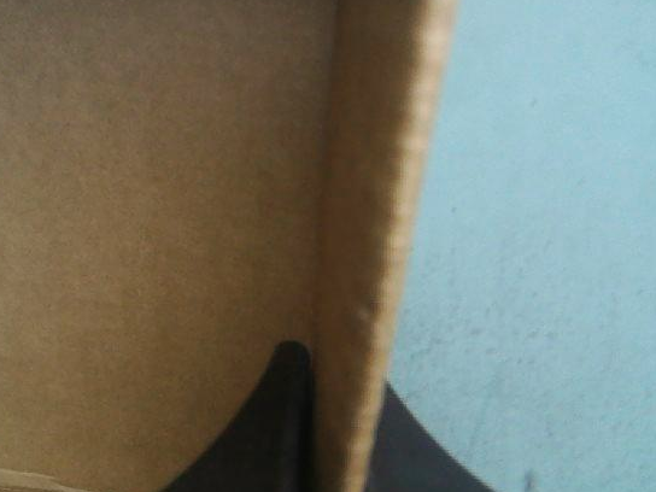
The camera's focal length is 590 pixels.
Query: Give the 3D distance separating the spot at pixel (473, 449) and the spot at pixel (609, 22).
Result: around 28.1 cm
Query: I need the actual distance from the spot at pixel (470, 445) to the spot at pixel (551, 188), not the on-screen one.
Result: around 15.2 cm
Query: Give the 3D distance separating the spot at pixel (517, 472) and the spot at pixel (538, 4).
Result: around 28.5 cm
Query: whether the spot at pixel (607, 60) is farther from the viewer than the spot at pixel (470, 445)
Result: yes
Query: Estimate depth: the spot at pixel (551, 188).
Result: around 35.0 cm
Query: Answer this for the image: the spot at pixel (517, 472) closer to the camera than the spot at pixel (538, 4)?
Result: yes
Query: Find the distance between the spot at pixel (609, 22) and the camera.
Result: around 38.8 cm
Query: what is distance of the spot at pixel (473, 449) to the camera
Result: around 30.7 cm
